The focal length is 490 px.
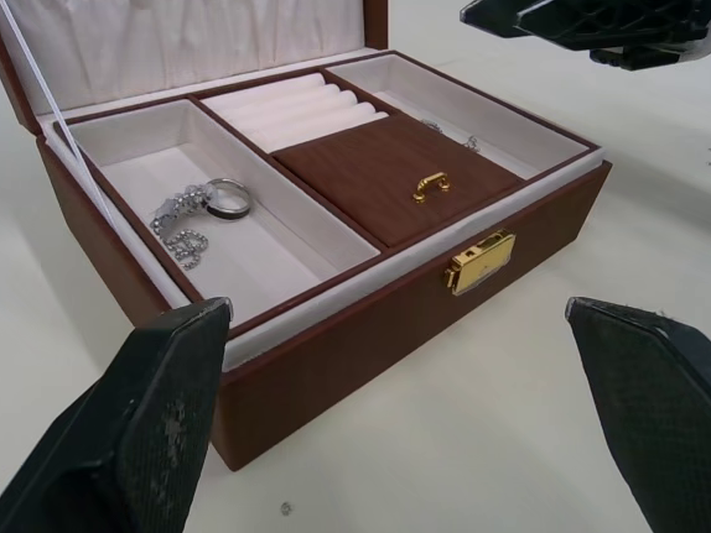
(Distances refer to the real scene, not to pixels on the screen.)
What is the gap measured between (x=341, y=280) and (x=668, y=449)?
0.339 feet

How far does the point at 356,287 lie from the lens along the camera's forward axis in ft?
0.526

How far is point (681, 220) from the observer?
0.308 metres

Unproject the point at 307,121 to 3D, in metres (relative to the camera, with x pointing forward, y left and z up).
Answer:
(0.251, 0.024, 0.074)

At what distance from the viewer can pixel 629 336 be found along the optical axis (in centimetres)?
7.9

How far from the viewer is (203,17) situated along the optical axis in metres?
0.271

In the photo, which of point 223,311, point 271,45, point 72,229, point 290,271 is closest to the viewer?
point 223,311

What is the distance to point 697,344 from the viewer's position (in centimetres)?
7.0

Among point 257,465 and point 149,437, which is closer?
point 149,437

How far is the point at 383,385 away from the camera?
19.8 centimetres

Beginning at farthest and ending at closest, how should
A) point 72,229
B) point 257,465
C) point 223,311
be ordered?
point 72,229 → point 257,465 → point 223,311

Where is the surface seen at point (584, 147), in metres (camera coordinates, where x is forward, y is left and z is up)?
(0.249, -0.117, 0.061)

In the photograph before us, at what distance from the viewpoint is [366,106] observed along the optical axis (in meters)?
0.265

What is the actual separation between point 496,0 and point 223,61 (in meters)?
0.155

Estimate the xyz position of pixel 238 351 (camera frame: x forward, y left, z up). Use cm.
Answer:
(13.8, 3.3, -2.4)

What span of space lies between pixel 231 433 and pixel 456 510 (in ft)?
0.258

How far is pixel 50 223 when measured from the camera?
0.261m

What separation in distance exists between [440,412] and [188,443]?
13.1 centimetres

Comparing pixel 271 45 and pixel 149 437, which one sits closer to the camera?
pixel 149 437

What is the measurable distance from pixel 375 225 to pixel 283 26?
0.191 m

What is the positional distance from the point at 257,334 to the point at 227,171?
126mm

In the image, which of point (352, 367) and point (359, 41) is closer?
point (352, 367)

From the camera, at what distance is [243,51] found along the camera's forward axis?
0.293 m
